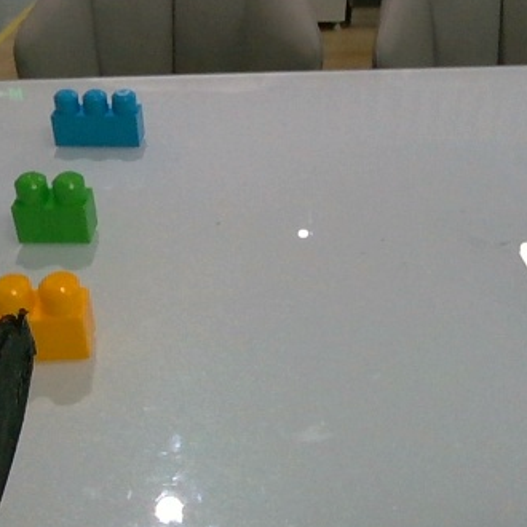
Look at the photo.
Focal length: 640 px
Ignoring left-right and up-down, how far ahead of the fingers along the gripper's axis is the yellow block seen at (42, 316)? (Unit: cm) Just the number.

23.3

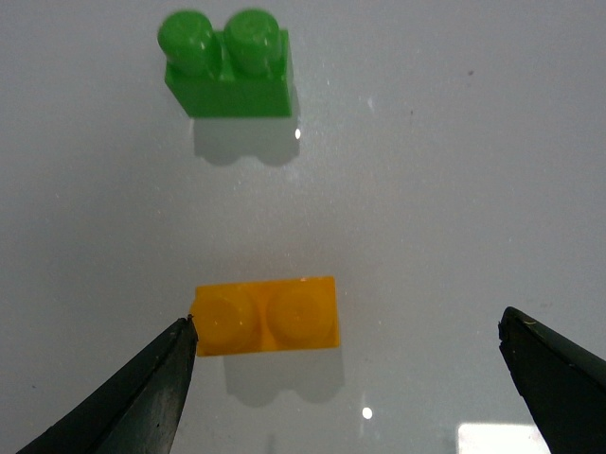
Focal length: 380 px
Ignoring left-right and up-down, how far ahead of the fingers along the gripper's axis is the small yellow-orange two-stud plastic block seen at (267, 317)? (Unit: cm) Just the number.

4.0

